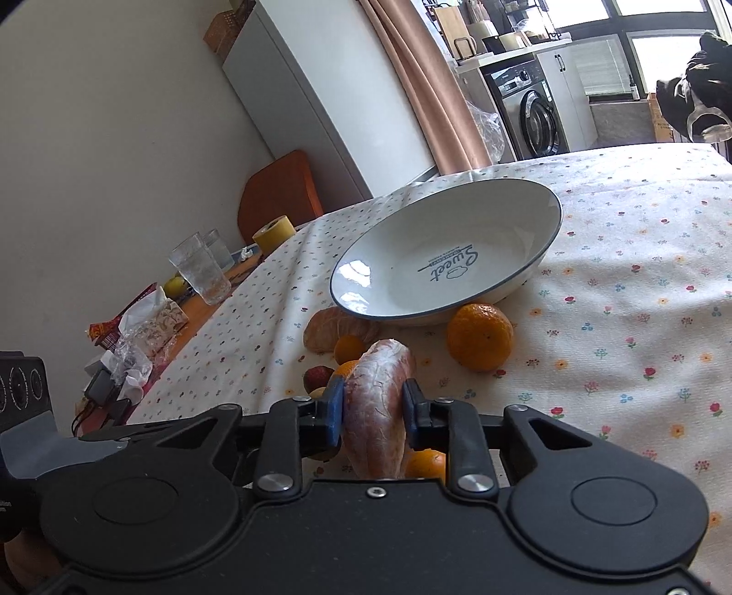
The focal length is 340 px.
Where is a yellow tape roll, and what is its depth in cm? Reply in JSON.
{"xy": [278, 230], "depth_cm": 60.6}
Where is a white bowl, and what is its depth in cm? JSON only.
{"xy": [469, 242], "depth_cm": 30.2}
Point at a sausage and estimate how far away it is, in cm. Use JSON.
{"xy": [374, 435], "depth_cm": 10.8}
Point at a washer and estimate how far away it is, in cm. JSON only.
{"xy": [519, 89], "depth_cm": 136.8}
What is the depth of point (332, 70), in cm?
89.6
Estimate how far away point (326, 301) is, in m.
0.358
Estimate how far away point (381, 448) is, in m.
0.107
